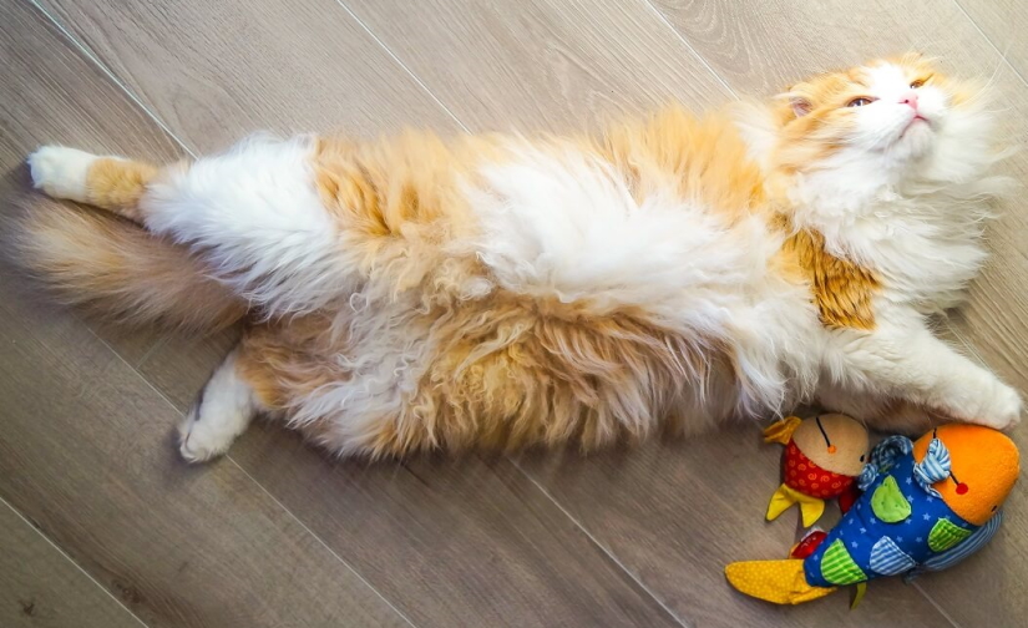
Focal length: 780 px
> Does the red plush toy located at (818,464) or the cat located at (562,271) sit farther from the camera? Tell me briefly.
Farther: the red plush toy
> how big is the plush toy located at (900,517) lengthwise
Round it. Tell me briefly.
Maybe 9 inches.
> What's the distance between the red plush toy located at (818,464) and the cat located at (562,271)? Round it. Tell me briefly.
~10 inches
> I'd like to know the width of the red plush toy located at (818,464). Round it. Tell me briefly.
Somewhere near 3 inches.
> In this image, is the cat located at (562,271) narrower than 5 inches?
no
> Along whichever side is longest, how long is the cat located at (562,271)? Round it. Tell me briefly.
Roughly 26 inches at its longest.
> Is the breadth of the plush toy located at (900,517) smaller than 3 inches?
no
